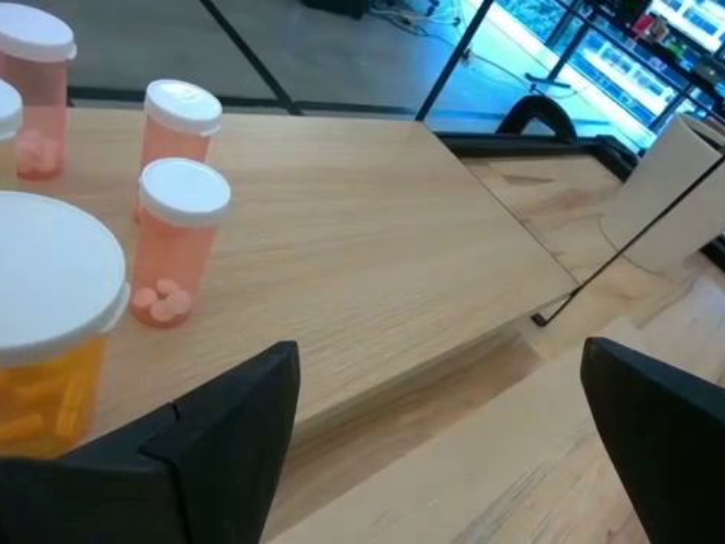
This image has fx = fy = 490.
(1) If this photo were rotated 180 degrees, would the white-capped orange bottle at pixel (17, 271) end up left of centre?
Solution: no
(2) Moving at the same steady speed straight from the camera, which could the gripper reach first, the white-capped orange bottle at pixel (17, 271) or the pink-filled bottle at pixel (185, 189)?
Solution: the white-capped orange bottle
(3) A horizontal line sweeps down the photo from the top edge. Which of the white-capped orange bottle at pixel (17, 271) or the pink-filled bottle at pixel (185, 189) does it touch first?
Solution: the pink-filled bottle
(4) Suppose the camera faces due south. Is the white-capped orange bottle at pixel (17, 271) on the west or east side of the pink-filled bottle at pixel (185, 189)?
Solution: east
(5) To slide the pink-filled bottle at pixel (185, 189) toward the centre of the photo, which side of it should you push on, left or right?
Solution: left
